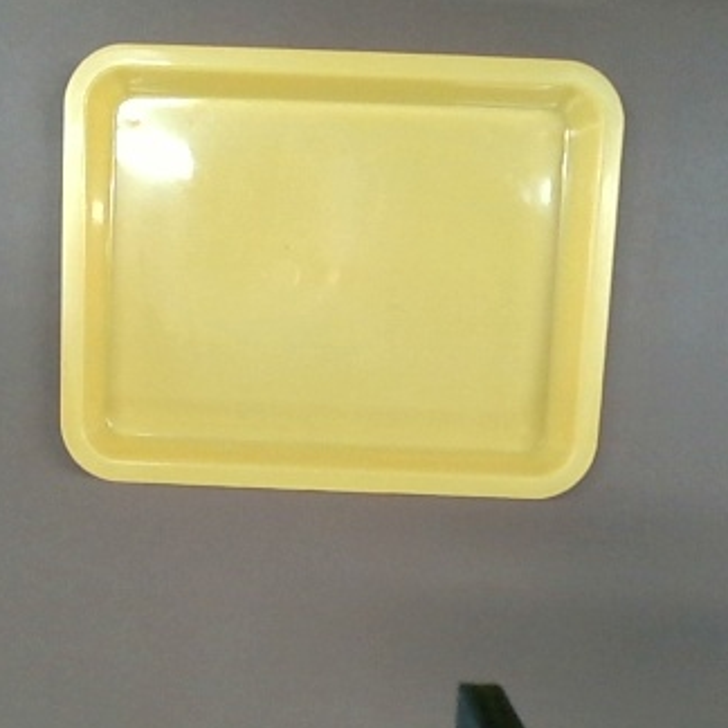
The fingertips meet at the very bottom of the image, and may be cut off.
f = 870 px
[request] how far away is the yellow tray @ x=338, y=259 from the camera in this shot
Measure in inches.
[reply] 21.9 inches
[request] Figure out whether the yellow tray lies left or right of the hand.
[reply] right
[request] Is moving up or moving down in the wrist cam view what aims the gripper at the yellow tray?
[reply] up
